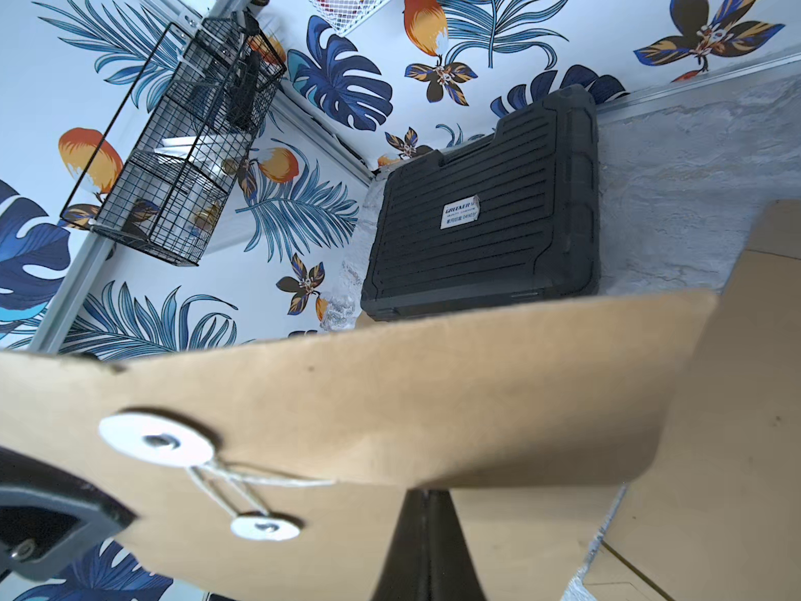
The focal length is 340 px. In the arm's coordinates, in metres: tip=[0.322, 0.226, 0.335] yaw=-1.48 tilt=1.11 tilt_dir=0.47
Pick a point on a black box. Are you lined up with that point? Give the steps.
Black box: pixel (522, 252)
Spot straight below the gripper: (640, 511)
Error right in the picture ≈ -0.048 m
Error up in the picture ≈ 0.251 m
Picture right, in the arm's axes = (cos(yaw), sin(yaw)) = (cos(-1.48), sin(-1.48)) = (0.091, -0.996)
Picture up, in the arm's axes = (-sin(yaw), cos(yaw)) = (0.996, 0.091)
Move = error right × picture right + error up × picture up = -0.048 × (0.091, -0.996) + 0.251 × (0.996, 0.091) = (0.246, 0.071) m
Target = tip + move = (0.322, 0.226) + (0.246, 0.071) = (0.568, 0.297) m
Distance to move = √(0.246² + 0.071²) = 0.256 m
Lined up (within 0.02 m)? 0.256 ≥ 0.02, so no
